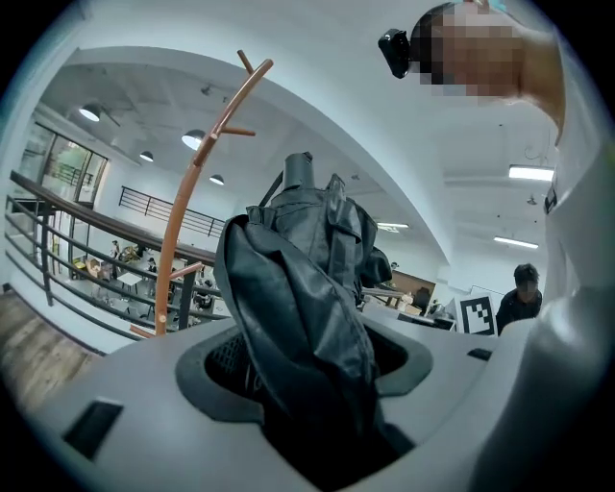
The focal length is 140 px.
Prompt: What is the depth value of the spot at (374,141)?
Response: 120.8 centimetres

